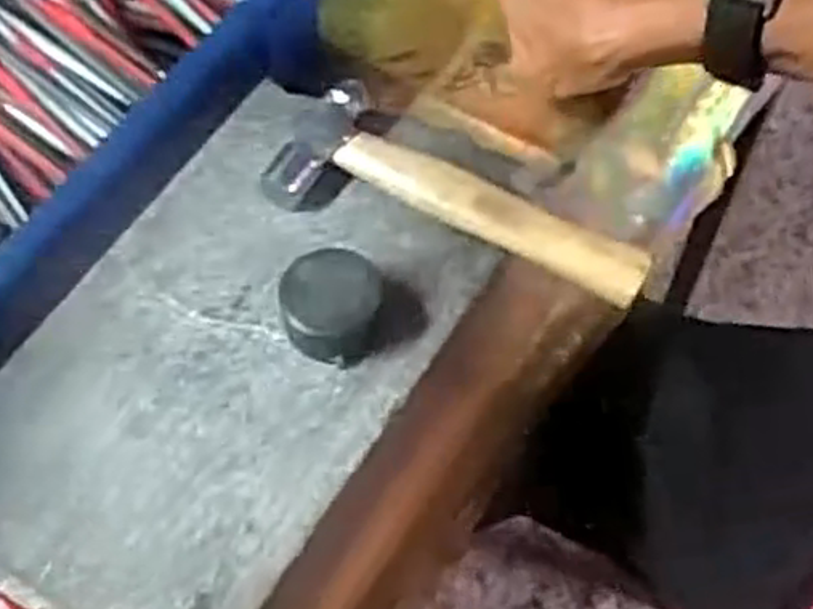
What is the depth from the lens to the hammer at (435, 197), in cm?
40.5
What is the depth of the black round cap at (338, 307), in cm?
38.2
